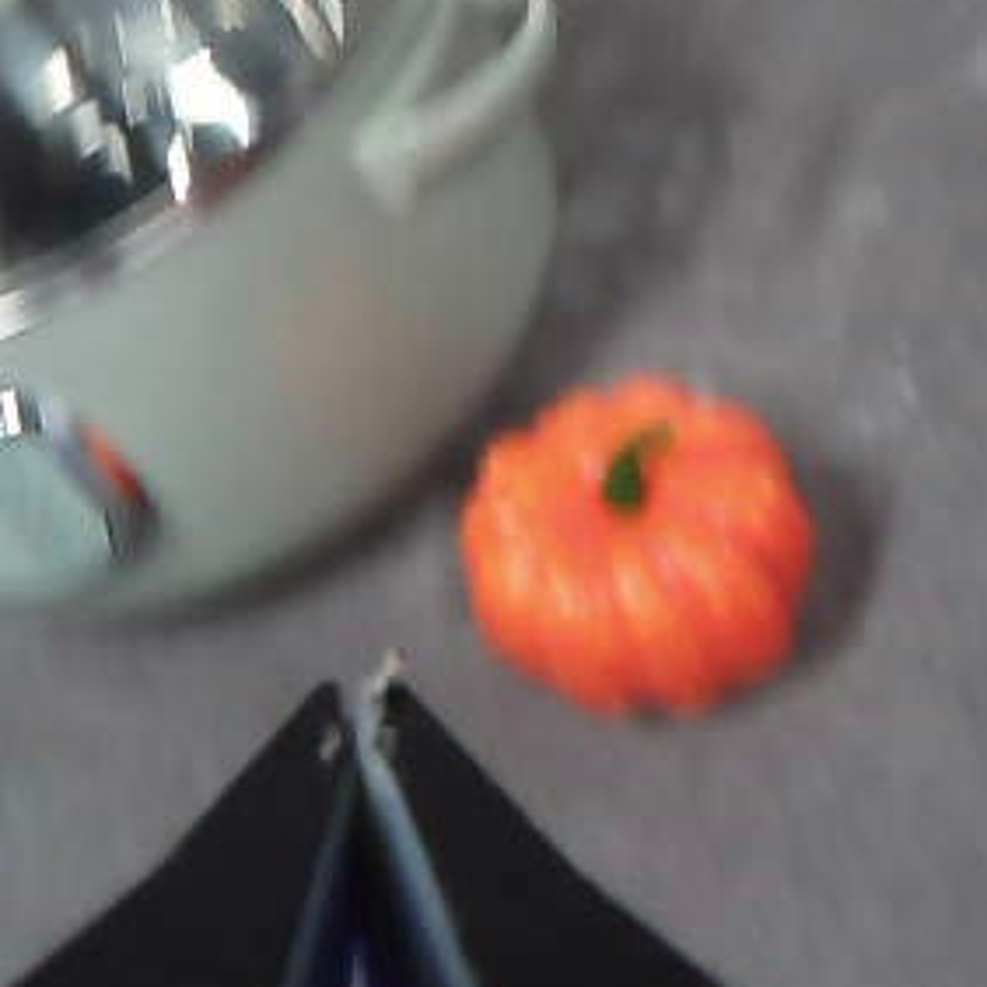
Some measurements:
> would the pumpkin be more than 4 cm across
Yes
